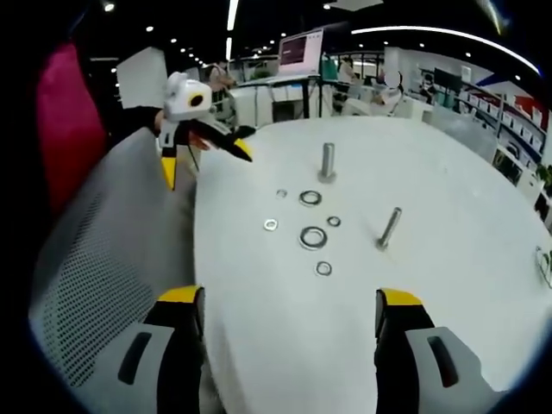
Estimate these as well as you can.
### How far away from the viewer does the point at (271, 325) sit, in meters? Roughly is fine.
0.15 metres or so.

### Can you tell me whether the point at (236, 226) or the point at (398, 265) is closer to the camera?
The closer one is the point at (398, 265).

### Which one is deeper in the image, the point at (344, 107) or the point at (312, 318)?
The point at (344, 107) is further.

### Where along the depth axis is the point at (308, 291), counting from the camera, in meters? Roughly is fine.
Maybe 0.17 metres.

### Less than 0.27 metres from the camera: is that where the point at (284, 360) is?
Yes.

